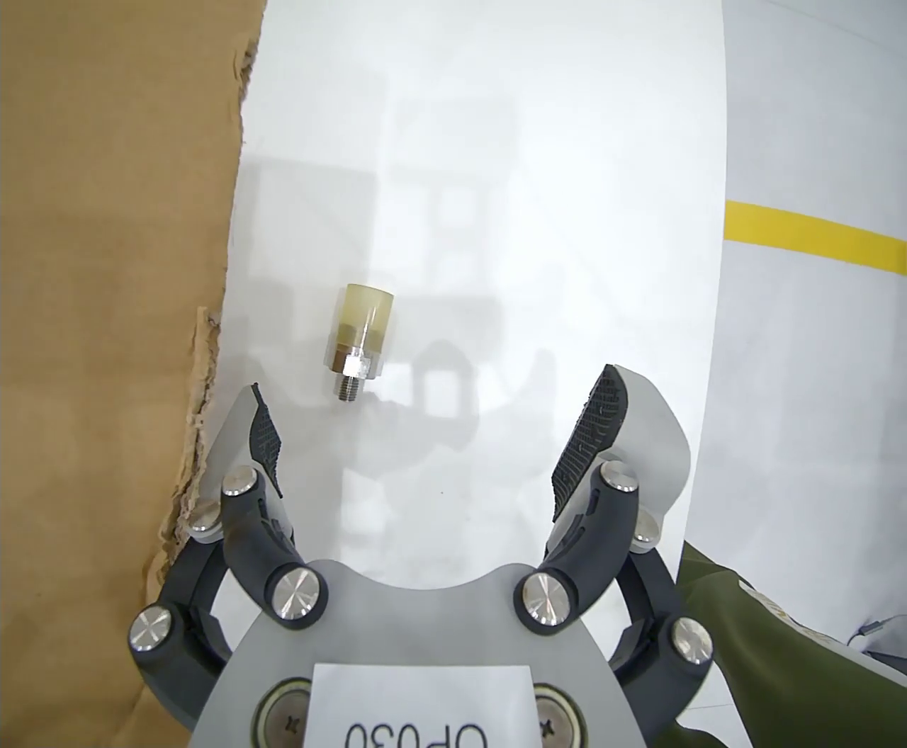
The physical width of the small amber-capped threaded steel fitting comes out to 2.4 centimetres.
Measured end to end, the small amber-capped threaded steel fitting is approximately 6.2 centimetres.
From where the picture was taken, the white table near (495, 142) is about 18.5 centimetres away.
